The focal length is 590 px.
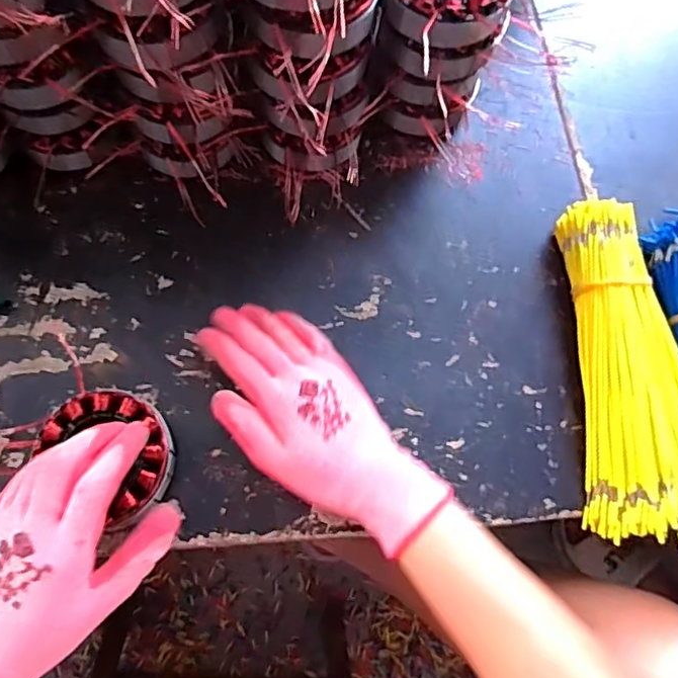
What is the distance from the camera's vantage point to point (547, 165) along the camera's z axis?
1.712 ft

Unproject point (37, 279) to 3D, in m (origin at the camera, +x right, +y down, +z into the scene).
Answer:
(-0.237, -0.047, 0.440)

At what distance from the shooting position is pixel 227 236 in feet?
1.54

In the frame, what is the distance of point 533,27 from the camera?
0.57 meters

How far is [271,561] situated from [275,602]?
59 millimetres

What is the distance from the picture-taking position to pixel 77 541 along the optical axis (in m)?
0.31

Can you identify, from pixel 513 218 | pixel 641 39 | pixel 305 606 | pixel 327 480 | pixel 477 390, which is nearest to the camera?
pixel 327 480

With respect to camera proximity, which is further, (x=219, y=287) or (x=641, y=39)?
(x=641, y=39)

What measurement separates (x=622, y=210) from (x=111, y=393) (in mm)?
399

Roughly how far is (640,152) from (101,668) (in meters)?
0.87

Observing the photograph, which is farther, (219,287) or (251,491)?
(219,287)

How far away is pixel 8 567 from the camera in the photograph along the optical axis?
307 mm

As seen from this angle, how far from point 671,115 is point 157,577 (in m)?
0.87

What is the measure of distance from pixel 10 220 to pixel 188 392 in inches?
8.31

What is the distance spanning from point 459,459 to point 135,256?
0.29 m

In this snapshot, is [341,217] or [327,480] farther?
[341,217]

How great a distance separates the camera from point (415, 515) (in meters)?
0.36

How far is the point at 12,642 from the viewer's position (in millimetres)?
305

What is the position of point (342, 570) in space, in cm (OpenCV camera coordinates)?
(0.1, 35.2, 92.6)

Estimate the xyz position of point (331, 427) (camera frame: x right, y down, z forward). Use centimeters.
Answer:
(-0.6, 5.6, 38.0)

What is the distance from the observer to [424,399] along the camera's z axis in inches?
17.62

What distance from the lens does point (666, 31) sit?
0.59 m

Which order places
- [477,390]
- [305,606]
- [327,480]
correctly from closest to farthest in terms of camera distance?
[327,480] → [477,390] → [305,606]
